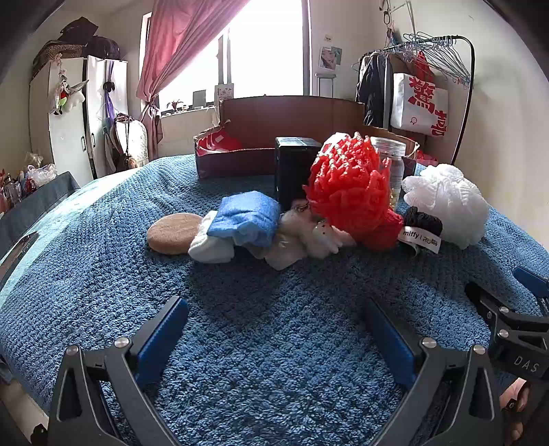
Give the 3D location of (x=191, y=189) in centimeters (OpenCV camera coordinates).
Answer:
(-11.1, -6.5, 26.0)

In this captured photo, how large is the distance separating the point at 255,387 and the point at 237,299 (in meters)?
0.05

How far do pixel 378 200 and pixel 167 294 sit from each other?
138 mm

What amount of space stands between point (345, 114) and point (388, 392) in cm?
57.9

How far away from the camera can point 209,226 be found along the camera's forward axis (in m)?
0.13

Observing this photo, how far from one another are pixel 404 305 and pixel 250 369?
0.304 ft

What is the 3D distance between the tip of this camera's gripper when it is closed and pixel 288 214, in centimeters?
6.3

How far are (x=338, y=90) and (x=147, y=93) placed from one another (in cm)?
188.5

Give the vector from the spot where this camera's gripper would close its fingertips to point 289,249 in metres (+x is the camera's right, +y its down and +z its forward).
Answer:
(0.010, -0.027, 0.014)

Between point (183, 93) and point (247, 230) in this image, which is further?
point (183, 93)

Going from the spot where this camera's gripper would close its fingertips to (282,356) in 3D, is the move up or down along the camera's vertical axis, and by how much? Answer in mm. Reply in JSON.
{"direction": "down", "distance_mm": 18}

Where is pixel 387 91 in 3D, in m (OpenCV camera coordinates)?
(0.621, -0.815, 0.828)

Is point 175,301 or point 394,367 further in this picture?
point 175,301

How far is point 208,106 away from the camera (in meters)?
1.71

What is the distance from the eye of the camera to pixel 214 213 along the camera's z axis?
15.5 cm

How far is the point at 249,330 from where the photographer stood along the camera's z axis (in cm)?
9.6

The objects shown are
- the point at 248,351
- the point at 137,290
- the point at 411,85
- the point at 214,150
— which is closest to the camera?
the point at 248,351

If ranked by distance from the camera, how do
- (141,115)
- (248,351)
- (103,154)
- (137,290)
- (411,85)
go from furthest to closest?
(141,115), (103,154), (411,85), (137,290), (248,351)

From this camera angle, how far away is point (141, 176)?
12.96 inches

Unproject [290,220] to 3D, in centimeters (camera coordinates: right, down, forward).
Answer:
(1.2, -1.3, 15.8)

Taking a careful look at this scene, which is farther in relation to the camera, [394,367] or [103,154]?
[103,154]

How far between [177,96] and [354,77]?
1.76 meters

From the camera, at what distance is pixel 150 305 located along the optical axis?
0.11 m

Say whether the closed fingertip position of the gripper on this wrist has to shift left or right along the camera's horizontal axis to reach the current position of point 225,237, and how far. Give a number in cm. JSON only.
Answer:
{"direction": "left", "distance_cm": 3.0}

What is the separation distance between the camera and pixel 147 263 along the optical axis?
13.6 centimetres

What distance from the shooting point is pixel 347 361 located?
0.08 meters

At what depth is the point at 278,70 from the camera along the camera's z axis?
1.57 metres
